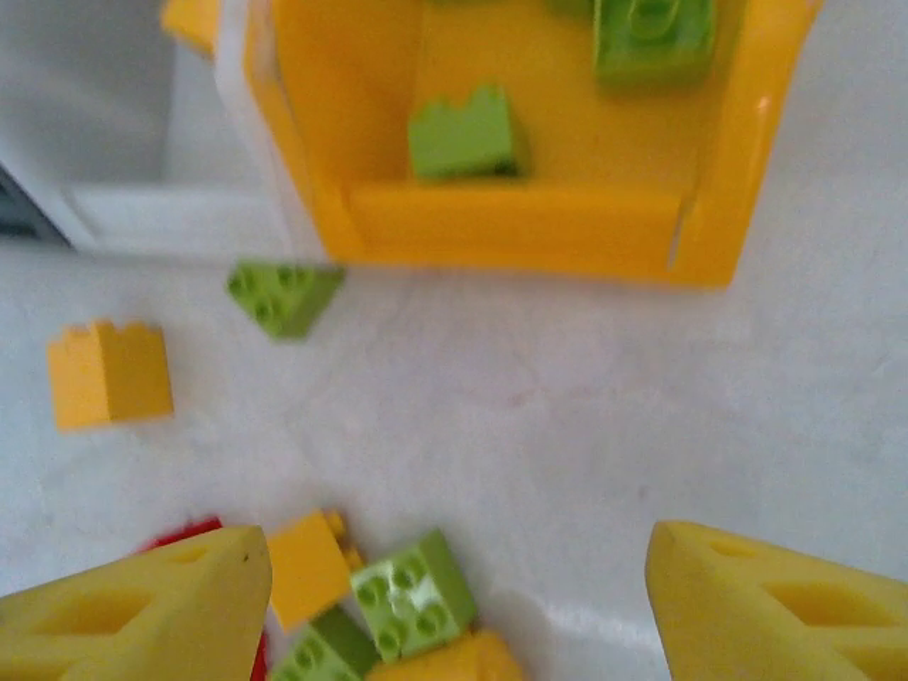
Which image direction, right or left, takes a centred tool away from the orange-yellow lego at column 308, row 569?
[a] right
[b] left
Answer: [a] right
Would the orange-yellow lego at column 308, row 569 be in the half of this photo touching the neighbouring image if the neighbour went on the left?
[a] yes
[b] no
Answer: [a] yes
